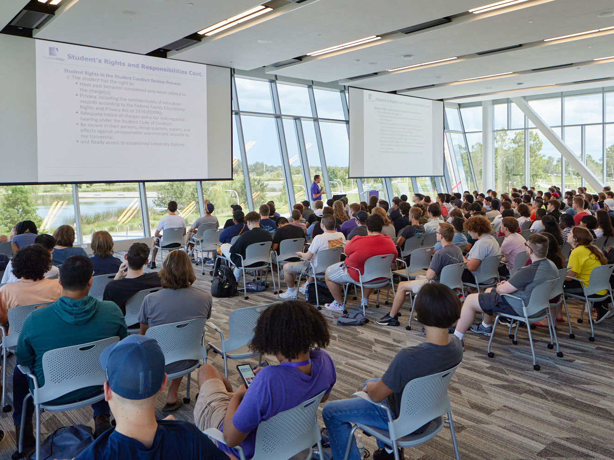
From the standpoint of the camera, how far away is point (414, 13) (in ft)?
25.0

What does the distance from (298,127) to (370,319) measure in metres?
9.03

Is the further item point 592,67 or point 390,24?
point 592,67

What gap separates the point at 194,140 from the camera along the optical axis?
10.7 metres

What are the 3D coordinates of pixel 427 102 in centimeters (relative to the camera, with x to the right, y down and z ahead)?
(409, -431, 1618)

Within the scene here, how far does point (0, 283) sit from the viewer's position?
502cm

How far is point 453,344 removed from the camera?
264cm

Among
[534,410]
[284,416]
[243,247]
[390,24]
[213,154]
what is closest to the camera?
[284,416]

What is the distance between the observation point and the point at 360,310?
6.31m

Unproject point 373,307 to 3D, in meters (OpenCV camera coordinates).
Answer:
(0.93, 1.07, 6.64)

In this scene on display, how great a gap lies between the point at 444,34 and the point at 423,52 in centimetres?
144

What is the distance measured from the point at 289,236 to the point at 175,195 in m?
5.75

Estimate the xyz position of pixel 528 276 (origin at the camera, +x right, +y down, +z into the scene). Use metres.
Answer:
(2.08, 0.44, 4.46)

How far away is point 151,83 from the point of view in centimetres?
975

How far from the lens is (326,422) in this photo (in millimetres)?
2672

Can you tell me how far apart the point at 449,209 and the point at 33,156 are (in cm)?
856

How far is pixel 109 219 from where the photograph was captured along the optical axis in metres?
11.1

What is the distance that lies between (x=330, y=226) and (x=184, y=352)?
3503mm

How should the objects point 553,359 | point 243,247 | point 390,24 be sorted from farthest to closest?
point 390,24
point 243,247
point 553,359

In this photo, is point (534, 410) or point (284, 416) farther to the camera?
point (534, 410)

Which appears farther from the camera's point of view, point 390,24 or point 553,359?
point 390,24

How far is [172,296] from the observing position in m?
3.57

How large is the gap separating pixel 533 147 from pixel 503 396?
16.8m
